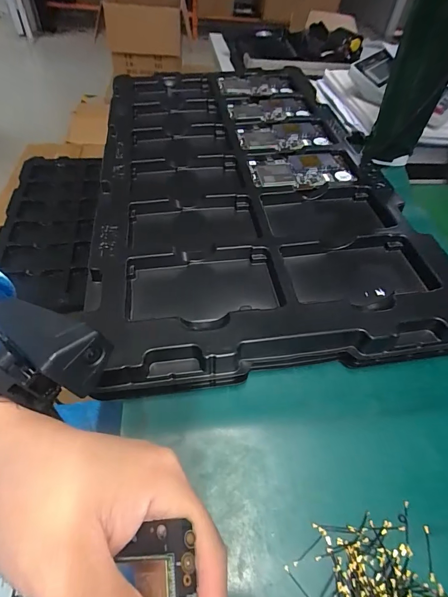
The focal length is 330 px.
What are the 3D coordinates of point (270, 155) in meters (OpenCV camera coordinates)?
(0.061, -0.187, 0.425)

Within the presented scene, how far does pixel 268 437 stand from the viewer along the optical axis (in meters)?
0.236

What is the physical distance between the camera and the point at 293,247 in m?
0.320

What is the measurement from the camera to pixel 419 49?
0.355 m

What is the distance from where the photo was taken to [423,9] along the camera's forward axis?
333 mm

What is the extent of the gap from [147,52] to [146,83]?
1.413 meters

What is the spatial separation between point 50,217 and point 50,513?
0.781 m

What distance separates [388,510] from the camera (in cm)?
21.1

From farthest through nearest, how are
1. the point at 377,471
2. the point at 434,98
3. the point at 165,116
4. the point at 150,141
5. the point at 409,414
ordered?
the point at 165,116, the point at 150,141, the point at 434,98, the point at 409,414, the point at 377,471

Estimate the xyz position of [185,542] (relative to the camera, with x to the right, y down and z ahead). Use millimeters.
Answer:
(-14, 89, 119)

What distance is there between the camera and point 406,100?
387 millimetres

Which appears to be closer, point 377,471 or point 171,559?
point 171,559

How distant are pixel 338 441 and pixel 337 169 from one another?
1.064ft

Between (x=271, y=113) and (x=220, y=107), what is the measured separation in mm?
82

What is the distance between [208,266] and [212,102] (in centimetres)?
34.6

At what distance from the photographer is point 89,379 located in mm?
163

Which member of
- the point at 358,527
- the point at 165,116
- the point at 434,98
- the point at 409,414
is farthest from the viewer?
the point at 165,116

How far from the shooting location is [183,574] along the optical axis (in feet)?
0.379

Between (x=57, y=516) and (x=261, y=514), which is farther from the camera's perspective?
(x=261, y=514)

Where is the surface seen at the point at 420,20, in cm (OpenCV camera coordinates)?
(20.5, -29.0, 33.9)

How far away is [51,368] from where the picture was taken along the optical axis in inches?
5.69

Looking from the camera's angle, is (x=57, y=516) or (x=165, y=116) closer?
(x=57, y=516)

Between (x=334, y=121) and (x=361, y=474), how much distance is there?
46.0cm
